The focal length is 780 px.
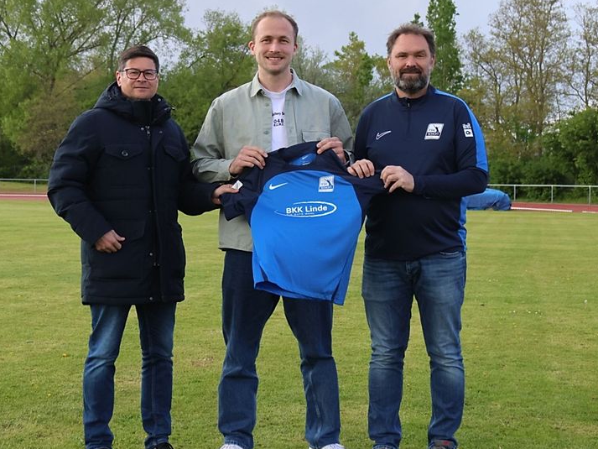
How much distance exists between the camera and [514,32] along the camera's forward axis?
49.4 meters

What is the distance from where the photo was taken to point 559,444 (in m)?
4.42

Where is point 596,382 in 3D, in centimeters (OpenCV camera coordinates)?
(222, 118, 586)

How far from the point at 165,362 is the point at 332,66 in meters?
64.2

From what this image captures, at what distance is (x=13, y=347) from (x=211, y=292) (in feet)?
11.8

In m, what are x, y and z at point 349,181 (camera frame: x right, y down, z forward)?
(0.25, -0.21, 3.93)

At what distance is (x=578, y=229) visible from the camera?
77.4ft

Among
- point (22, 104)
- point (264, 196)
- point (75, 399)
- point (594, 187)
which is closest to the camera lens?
point (264, 196)

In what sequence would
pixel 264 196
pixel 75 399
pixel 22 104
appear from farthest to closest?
pixel 22 104
pixel 75 399
pixel 264 196

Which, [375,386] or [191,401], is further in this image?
[191,401]

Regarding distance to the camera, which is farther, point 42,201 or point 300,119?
point 42,201

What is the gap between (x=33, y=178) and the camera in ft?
190

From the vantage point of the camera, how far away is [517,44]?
49057 mm

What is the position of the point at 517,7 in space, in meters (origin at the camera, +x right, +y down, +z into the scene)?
(13.71, -13.61, 49.44)

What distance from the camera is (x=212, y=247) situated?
1644cm

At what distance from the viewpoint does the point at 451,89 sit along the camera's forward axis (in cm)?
5886

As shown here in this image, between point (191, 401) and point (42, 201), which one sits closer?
point (191, 401)

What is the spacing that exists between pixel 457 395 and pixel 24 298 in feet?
21.8

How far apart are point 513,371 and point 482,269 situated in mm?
6791

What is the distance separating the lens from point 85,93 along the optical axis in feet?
194

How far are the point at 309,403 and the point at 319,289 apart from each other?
68 centimetres

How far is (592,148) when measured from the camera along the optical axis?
43894mm

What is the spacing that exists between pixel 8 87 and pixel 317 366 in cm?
5943
